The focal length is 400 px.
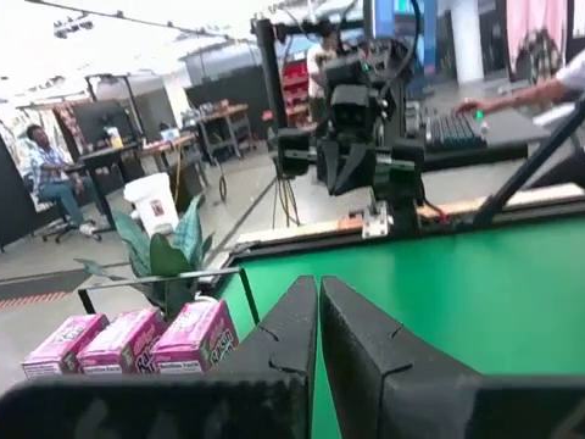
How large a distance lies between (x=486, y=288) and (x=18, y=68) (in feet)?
19.58

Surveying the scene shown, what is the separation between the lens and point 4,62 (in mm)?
4739

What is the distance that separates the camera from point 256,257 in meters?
0.85

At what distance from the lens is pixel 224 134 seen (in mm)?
5730

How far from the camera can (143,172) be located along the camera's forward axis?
464.5cm

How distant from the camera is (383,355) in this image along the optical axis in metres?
0.06

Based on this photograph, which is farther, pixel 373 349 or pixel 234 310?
pixel 234 310

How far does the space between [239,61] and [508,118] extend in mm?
4784

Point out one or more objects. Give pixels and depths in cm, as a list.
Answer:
- table (107, 157): 415.2 cm
- pink cartons (132, 342): 33.5 cm

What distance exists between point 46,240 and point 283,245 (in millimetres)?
5143

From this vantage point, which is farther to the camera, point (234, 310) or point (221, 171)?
point (221, 171)

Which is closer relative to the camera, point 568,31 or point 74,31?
point 568,31

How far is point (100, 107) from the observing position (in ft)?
13.92

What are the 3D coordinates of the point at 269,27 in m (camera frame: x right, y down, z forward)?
(-0.066, -0.559, 1.148)

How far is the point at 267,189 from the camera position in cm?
475.2

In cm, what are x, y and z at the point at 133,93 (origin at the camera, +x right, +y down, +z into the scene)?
(-213.4, -169.1, 522.5)

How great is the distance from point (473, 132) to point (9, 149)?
5664 mm

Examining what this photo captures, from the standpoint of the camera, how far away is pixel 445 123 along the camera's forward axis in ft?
4.32
